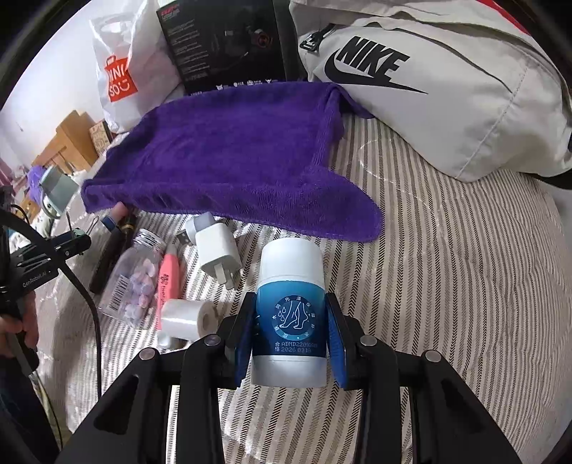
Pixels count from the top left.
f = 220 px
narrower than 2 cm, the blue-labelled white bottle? no
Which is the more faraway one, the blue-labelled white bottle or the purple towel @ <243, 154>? the purple towel
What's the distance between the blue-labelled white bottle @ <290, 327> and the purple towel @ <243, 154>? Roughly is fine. about 19 cm
